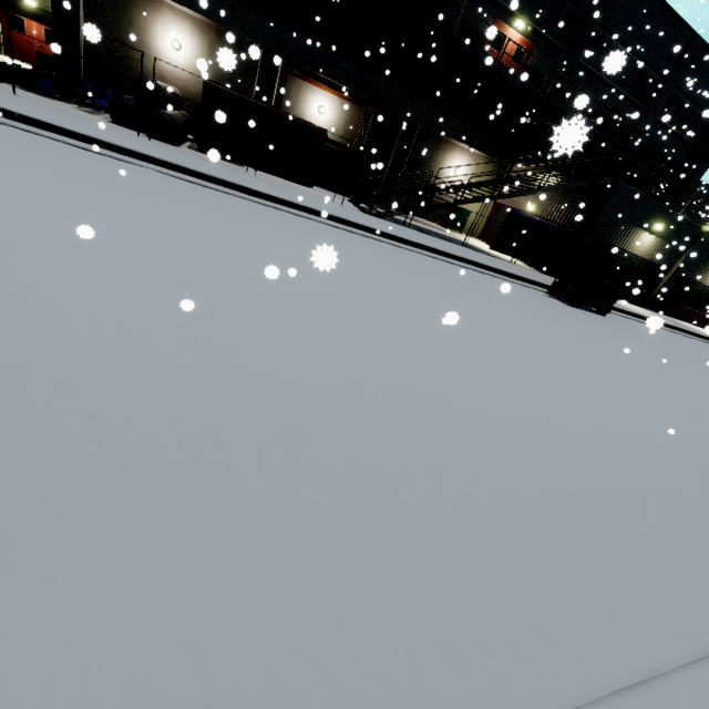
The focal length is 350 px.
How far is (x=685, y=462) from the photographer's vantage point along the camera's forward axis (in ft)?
15.6

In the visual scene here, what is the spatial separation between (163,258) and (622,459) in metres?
6.11

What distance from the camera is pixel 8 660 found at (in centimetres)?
125

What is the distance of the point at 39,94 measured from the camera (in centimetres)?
1211

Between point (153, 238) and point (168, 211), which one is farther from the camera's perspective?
point (168, 211)

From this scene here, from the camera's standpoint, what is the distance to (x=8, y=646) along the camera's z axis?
1277mm

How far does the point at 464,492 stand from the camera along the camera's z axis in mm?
2766

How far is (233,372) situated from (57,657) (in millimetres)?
2000

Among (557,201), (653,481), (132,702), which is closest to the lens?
(132,702)

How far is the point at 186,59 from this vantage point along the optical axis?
16.3 metres

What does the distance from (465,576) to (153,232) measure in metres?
5.70

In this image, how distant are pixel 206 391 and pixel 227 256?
10.9ft

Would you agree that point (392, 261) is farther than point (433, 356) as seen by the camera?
Yes

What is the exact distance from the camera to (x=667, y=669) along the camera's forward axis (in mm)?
2088

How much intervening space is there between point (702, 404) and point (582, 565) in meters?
7.87

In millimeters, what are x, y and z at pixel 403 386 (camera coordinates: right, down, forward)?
(542, 347, 3895)

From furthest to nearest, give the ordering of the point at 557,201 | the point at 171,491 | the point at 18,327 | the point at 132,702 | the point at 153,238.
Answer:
the point at 557,201, the point at 153,238, the point at 18,327, the point at 171,491, the point at 132,702

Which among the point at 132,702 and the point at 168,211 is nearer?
the point at 132,702

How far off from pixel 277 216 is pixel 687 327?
80.0ft

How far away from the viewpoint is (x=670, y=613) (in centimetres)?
246

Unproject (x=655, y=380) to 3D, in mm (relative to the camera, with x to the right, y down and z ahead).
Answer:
(6854, 593, 8078)

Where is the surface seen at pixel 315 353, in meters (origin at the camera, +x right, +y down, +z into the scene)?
(-0.42, -0.01, 3.81)

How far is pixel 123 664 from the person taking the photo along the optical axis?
1339mm
